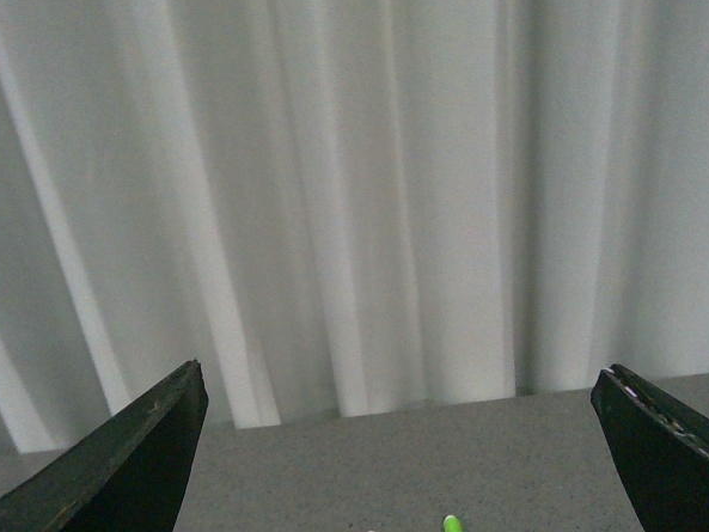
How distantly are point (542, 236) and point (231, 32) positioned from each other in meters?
0.419

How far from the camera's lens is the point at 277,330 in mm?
609

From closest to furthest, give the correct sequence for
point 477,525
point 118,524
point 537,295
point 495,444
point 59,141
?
point 118,524
point 477,525
point 59,141
point 495,444
point 537,295

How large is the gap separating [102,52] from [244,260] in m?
0.260

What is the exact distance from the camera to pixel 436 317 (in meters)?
0.605

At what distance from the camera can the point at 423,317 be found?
61.2 cm

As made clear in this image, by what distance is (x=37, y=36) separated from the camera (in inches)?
18.08

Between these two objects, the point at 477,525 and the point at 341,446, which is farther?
the point at 341,446

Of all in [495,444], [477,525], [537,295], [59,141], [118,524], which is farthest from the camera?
[537,295]

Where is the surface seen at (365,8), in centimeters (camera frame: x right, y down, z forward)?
(1.1, -25.8, 47.7)

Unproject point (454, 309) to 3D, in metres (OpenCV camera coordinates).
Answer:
(0.125, 0.054, 0.595)

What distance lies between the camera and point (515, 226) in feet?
1.872

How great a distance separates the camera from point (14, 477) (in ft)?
1.949

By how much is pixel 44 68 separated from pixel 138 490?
53.3 centimetres

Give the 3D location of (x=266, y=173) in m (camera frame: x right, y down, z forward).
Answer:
(-0.101, -0.105, 0.545)

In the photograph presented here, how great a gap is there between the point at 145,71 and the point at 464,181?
355mm

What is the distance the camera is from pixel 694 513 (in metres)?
0.074

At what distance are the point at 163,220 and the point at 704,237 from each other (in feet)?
2.096

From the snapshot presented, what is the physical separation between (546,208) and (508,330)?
157 mm

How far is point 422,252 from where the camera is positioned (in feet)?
1.900

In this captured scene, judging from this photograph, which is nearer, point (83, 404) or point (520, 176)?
point (520, 176)

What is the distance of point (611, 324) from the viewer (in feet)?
2.013

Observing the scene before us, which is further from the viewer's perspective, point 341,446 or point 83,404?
point 83,404
